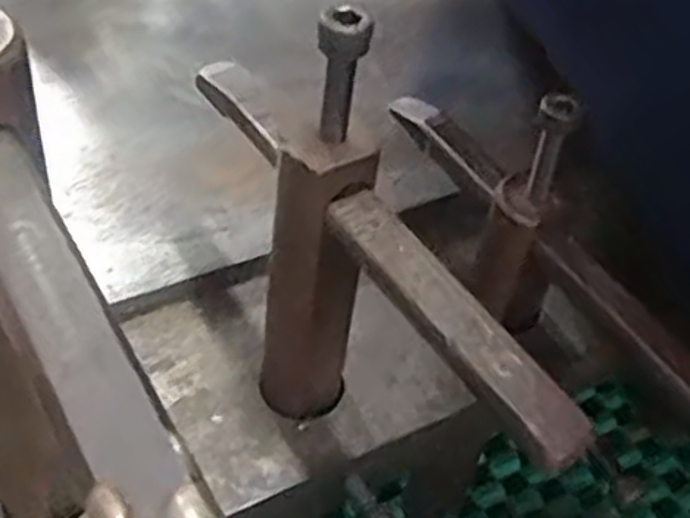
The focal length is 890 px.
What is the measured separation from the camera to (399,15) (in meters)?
0.35

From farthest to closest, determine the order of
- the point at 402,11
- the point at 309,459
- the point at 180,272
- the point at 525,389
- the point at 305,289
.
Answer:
the point at 402,11
the point at 180,272
the point at 309,459
the point at 305,289
the point at 525,389

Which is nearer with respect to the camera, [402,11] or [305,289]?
[305,289]

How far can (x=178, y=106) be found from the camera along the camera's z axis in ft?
0.96

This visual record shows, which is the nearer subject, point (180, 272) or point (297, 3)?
point (180, 272)

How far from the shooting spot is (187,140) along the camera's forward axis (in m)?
0.28

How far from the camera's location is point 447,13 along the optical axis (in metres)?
0.36

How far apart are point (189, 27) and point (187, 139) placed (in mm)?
63

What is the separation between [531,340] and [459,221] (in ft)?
0.15

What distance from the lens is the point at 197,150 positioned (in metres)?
0.28

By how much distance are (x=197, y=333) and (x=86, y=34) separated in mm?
133

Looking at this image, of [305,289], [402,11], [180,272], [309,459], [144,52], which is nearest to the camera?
[305,289]

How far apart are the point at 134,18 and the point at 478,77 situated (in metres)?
0.13

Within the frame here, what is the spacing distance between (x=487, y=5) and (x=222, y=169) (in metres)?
0.15

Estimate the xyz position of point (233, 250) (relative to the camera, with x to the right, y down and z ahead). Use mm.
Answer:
(-31, -2, 249)

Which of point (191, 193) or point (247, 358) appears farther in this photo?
point (191, 193)

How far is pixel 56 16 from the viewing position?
316mm

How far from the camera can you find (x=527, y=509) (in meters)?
0.37

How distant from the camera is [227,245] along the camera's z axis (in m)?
0.25

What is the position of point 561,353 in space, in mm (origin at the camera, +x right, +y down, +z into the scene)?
(61, 27, 251)

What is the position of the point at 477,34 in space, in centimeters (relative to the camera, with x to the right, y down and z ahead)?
(5.1, -8.7, 34.6)

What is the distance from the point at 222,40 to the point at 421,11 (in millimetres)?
84

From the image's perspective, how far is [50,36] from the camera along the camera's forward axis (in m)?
0.31
